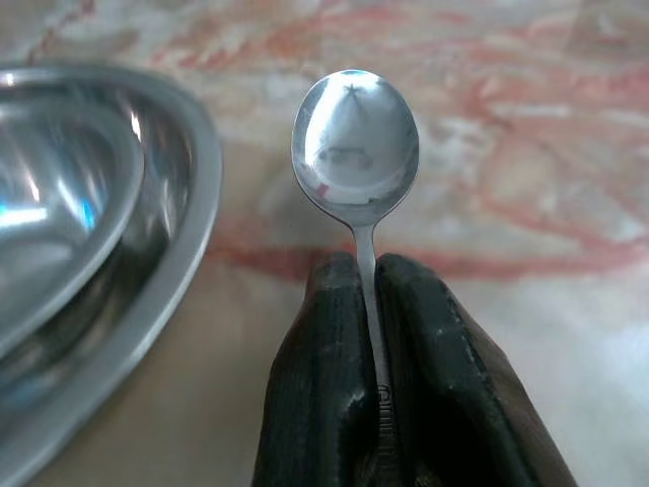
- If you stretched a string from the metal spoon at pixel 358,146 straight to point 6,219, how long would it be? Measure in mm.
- 123mm
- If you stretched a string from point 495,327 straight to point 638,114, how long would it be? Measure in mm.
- 138mm
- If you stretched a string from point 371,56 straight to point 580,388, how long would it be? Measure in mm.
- 201mm
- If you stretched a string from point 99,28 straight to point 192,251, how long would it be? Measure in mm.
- 289mm
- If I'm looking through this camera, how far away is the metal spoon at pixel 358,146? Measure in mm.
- 133mm
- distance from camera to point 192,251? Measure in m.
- 0.109m
